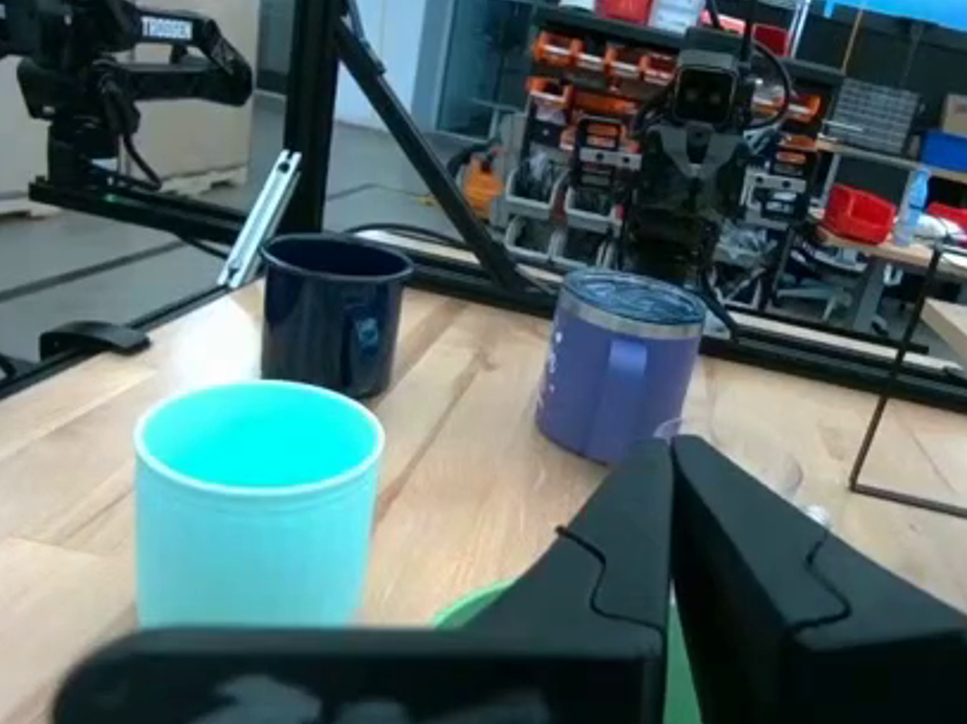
[request] If a marble started at the dark handled mug at [310, 316] and rolled straight toward the right edge of the photo, would it cross the photo's centre line?
[reply] Yes
[request] Would the handle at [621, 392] need a longer hook than the cyan mug at [245, 502] to pull it in to the camera?
[reply] Yes
[request] If the box drawn around the handle is expanded until it covers the cyan mug at [245, 502] too, which vertical edge of the box stays where it was, the left or right one?
[reply] Right
[request] If both were identical tools, which would look larger to this wrist camera, the dark handled mug at [310, 316] or the cyan mug at [245, 502]?
[reply] The cyan mug
[request] If someone said the handle is to the right of the dark handled mug at [310, 316] in this photo, would they be right?
[reply] Yes
[request] If the gripper must move toward the cyan mug at [245, 502], should it shift right or left in this view?
[reply] Left
